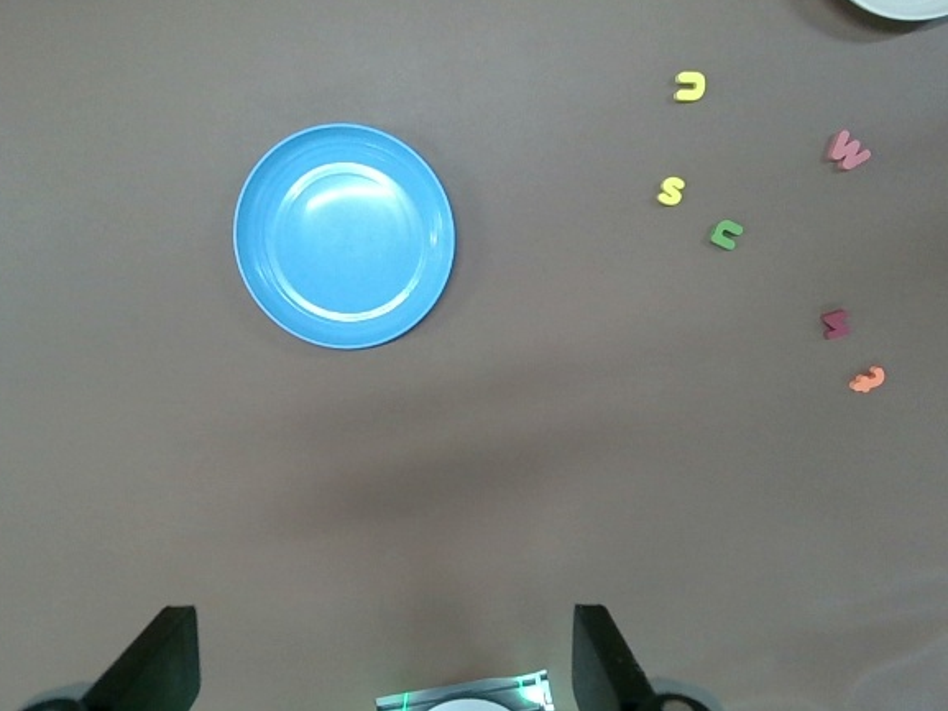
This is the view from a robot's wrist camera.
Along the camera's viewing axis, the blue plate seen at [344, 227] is 58 centimeters out.
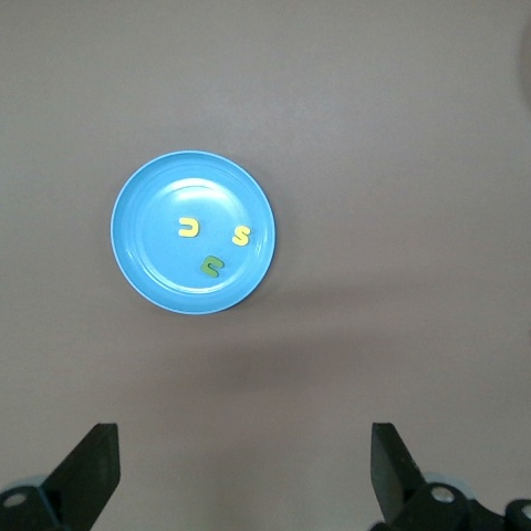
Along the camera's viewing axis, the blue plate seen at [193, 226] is 53 centimeters out.
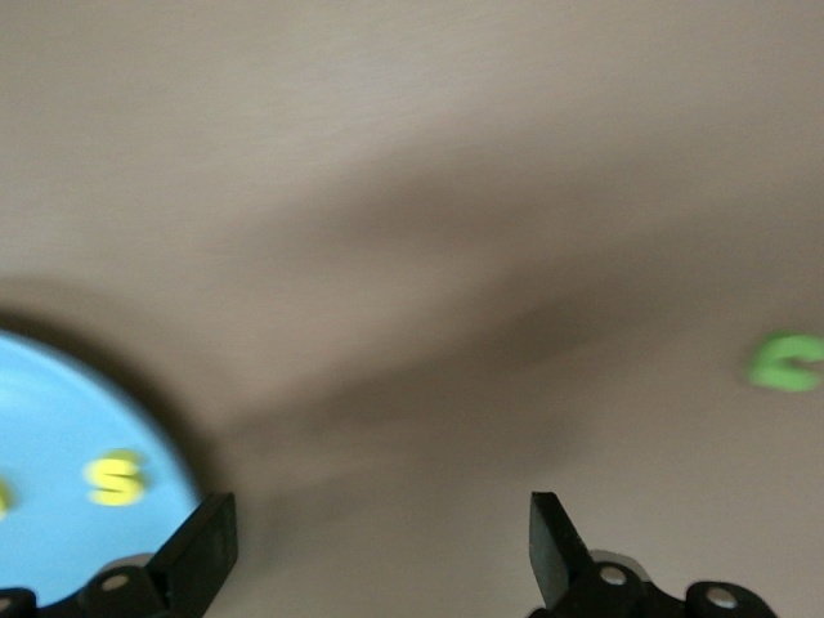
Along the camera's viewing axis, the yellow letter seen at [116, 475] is 22 centimeters out.
